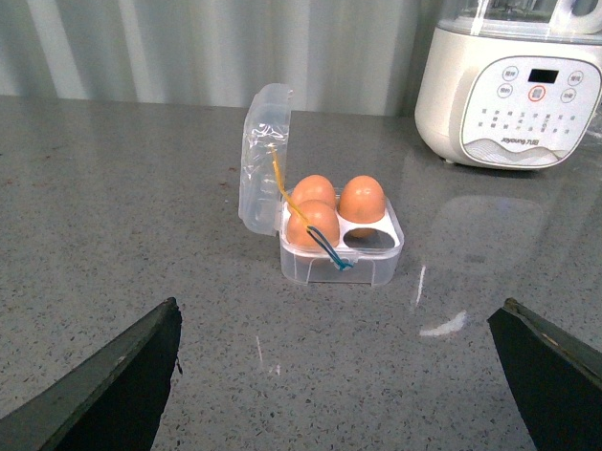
i need the depth for the surface at <547, 220>
Reply in plain English.
Somewhere near 0.41 meters.
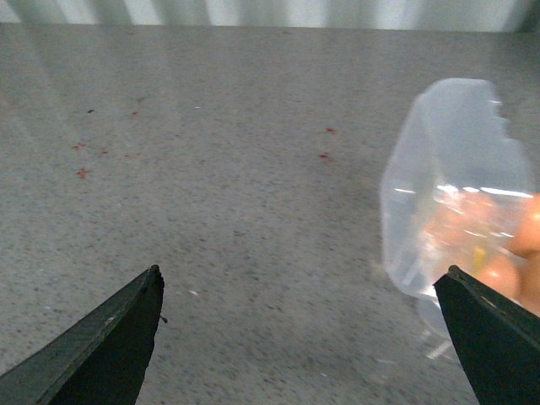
i need the depth for the surface at <113, 39>
Reply in plain English.
Somewhere near 0.60 meters.
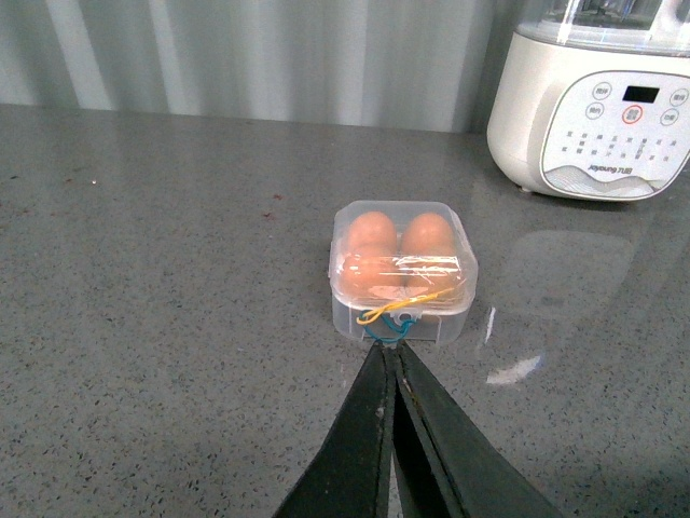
i need the depth for the surface at <647, 282>
Reply in plain English.
Somewhere near 0.38 meters.
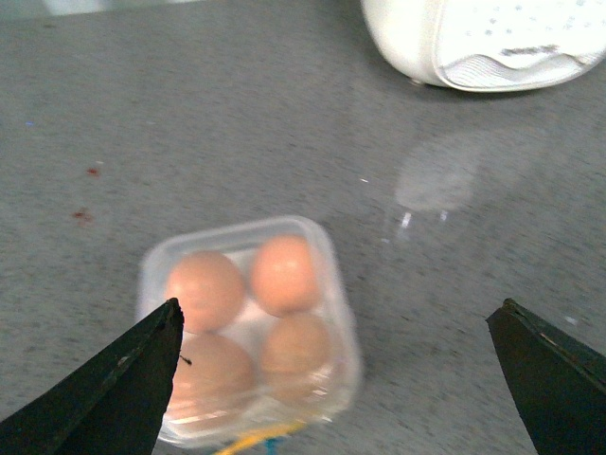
i need the depth for the surface at <367, 167>
Reply in plain English.
Somewhere near 0.30 meters.
